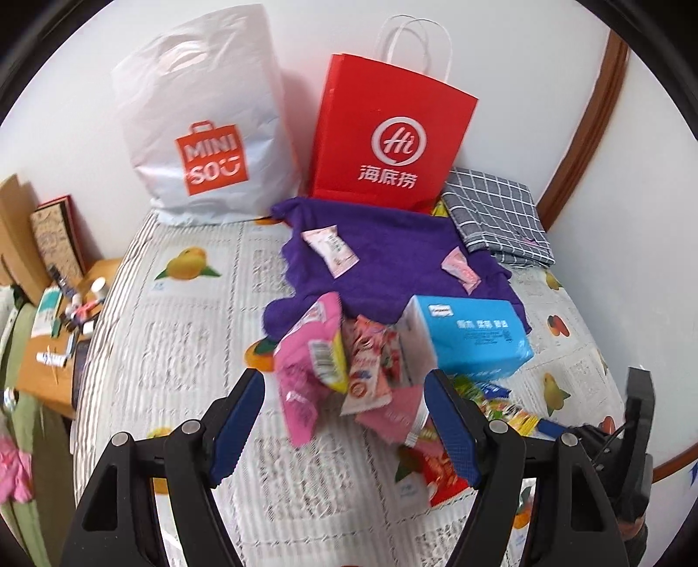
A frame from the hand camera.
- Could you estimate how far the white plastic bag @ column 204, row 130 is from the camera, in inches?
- 9.8 inches
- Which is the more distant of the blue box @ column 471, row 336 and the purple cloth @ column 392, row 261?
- The purple cloth
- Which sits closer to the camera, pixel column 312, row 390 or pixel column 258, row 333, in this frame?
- Pixel column 312, row 390
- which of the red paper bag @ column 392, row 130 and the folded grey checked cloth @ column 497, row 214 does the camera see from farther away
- The folded grey checked cloth
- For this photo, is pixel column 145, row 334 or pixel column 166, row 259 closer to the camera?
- Pixel column 145, row 334
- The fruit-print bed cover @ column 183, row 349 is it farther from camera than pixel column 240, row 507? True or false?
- True
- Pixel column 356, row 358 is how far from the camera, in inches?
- 8.8 inches
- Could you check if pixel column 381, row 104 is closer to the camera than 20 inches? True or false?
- True
